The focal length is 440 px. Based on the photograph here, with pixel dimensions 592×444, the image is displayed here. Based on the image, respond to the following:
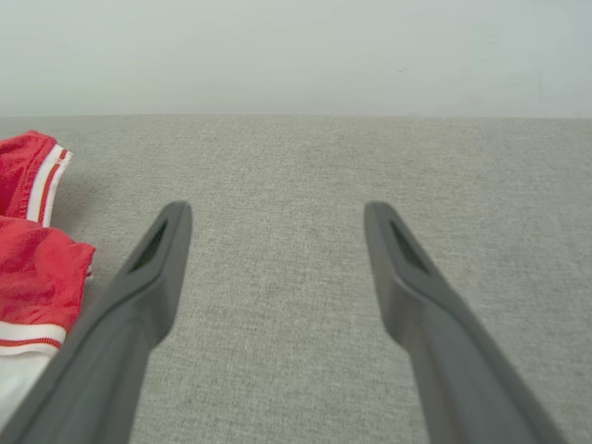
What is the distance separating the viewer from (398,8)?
504mm

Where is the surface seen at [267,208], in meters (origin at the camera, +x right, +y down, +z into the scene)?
(-0.020, -0.010, 0.306)

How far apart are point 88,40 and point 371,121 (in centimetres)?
44.8

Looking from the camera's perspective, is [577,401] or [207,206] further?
[207,206]

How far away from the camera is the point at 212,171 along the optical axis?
1.140 ft

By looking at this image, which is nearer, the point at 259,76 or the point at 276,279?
the point at 276,279

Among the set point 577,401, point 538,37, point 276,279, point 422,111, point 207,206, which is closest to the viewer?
point 577,401

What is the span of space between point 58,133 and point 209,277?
298 mm

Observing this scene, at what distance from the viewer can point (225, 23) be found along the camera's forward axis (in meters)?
0.547

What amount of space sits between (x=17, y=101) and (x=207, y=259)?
0.633 meters

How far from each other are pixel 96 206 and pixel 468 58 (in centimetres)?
46.4

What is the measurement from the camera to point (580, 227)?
276mm

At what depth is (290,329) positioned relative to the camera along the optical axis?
0.231 meters

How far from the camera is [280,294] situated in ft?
0.812

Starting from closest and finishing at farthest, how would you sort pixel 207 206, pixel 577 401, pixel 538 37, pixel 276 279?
pixel 577 401 → pixel 276 279 → pixel 207 206 → pixel 538 37

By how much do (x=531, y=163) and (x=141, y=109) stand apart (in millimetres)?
548

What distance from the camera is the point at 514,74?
53.3 centimetres

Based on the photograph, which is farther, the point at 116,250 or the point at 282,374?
the point at 116,250

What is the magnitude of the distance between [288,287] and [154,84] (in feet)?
1.609

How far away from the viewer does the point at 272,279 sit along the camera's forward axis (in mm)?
256

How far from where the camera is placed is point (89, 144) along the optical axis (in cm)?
40.9

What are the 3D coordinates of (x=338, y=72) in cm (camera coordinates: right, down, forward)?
(5.7, -20.2, 56.8)

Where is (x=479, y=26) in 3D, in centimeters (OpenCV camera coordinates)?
(21.8, -23.2, 50.4)
